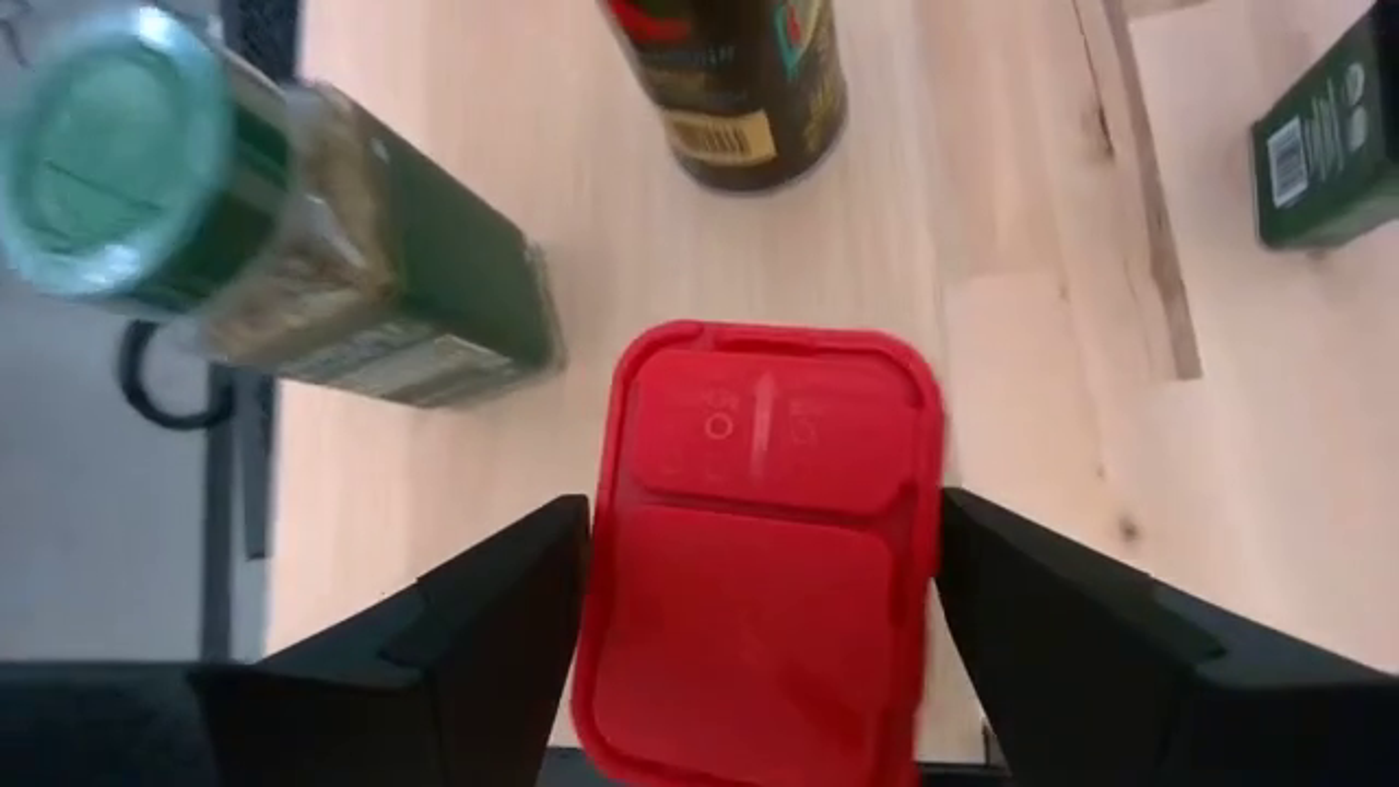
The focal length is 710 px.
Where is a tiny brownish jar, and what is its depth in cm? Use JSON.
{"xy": [735, 57], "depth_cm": 13.5}
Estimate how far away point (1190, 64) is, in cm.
30.9
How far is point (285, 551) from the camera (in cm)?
20.7
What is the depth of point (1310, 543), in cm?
27.1
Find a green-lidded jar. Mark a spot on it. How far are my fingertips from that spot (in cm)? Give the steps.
Where the fingertips would meet: at (770, 524), depth: about 11.0 cm
Green-lidded jar: at (221, 206), depth: about 9.9 cm
Ahead = object depth - fingertip depth = 9.9 - 11.0 = -1.1 cm
Right of the fingertips: about -7.8 cm
Down from the fingertips: about -4.6 cm
Total distance = sqrt(ahead^2 + right^2 + down^2) = sqrt((-1.1)^2 + (-7.8)^2 + (-4.6)^2) = 9.1 cm
